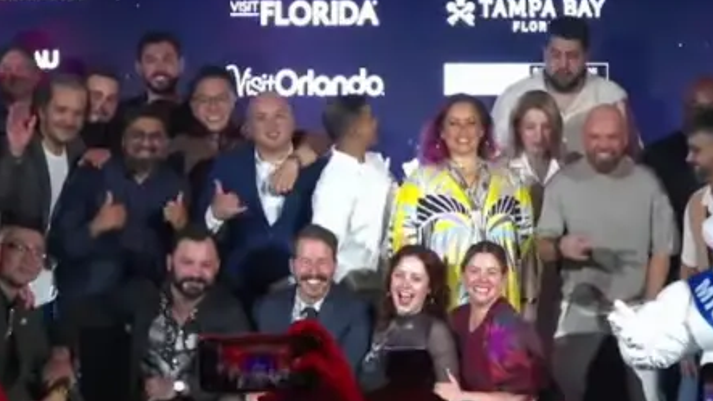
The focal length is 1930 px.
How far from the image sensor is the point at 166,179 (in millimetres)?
6822

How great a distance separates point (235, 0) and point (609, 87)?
1.62 metres

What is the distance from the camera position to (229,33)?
7854mm

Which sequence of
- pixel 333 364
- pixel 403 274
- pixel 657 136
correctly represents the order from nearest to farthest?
pixel 333 364
pixel 403 274
pixel 657 136

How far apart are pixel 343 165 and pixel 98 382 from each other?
1157 mm

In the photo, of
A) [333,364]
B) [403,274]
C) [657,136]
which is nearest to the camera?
[333,364]

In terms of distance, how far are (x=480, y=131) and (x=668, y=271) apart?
2.71 feet

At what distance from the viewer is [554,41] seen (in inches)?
284

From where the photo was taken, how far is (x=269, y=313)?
6.65 meters

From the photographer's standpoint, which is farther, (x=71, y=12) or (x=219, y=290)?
(x=71, y=12)

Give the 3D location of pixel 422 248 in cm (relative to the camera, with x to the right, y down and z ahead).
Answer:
(22, 16, 643)

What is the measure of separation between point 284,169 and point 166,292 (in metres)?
0.61

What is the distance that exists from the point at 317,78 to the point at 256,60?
0.85 ft

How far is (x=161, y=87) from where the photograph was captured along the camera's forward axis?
7.43 m

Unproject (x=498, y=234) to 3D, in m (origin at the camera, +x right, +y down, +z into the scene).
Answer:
(0.48, 0.12, 6.56)

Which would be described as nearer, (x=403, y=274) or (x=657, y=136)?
(x=403, y=274)

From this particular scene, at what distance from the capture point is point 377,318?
6579 mm

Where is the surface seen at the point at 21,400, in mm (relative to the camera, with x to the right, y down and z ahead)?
(-1096, 653, 6347)

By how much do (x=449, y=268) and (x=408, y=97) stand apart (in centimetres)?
146

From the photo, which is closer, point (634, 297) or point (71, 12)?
point (634, 297)

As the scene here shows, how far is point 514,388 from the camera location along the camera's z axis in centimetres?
627

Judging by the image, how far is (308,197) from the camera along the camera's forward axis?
272 inches

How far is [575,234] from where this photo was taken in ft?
21.7
